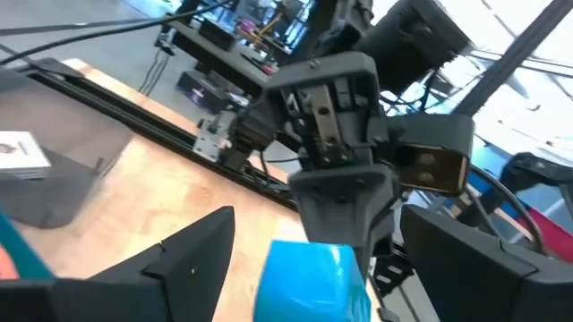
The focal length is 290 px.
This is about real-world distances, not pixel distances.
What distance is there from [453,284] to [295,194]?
108 millimetres

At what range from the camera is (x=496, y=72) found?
1.906ft

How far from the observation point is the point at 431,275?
0.288 feet

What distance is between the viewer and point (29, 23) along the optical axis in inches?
91.84

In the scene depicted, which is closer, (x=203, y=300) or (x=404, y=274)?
(x=203, y=300)

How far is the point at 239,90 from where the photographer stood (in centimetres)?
92.2

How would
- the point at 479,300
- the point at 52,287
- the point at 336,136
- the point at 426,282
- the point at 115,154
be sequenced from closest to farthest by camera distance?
the point at 52,287 → the point at 479,300 → the point at 426,282 → the point at 336,136 → the point at 115,154

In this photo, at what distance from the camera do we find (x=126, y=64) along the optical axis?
2.817 m

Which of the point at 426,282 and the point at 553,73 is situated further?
the point at 553,73

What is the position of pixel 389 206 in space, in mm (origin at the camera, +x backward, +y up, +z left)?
(-179, -26, -62)

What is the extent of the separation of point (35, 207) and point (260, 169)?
0.459 m

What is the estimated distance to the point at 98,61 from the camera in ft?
8.306

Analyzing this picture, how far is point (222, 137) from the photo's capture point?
681 mm

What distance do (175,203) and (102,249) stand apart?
13.9cm

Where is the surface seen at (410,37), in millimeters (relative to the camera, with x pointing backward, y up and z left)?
(-197, 87, -83)

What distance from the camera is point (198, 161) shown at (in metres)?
0.583

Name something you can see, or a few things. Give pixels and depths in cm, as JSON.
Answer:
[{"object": "brick", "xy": [314, 282], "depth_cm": 8.1}]

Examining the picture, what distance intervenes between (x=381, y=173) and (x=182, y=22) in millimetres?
937
